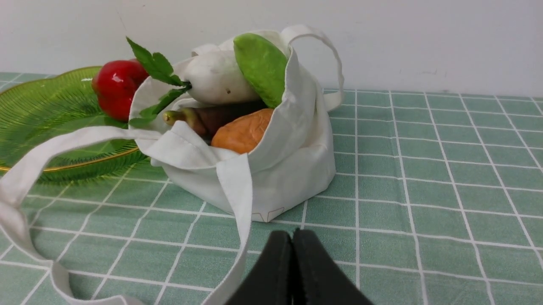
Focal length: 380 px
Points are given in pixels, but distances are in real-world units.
Between pixel 432,26 and pixel 123,170, the distance is 43.4 centimeters.
Measured from the camera, pixel 452,254 is 33.2 centimeters away.
As the crow flies, pixel 386,198 to pixel 214,94 is 20.3 centimeters.
As the crow flies, pixel 409,51 to pixel 452,254 is 32.1 centimeters.
Looking through the camera, pixel 214,94 is about 38.9 centimeters away.
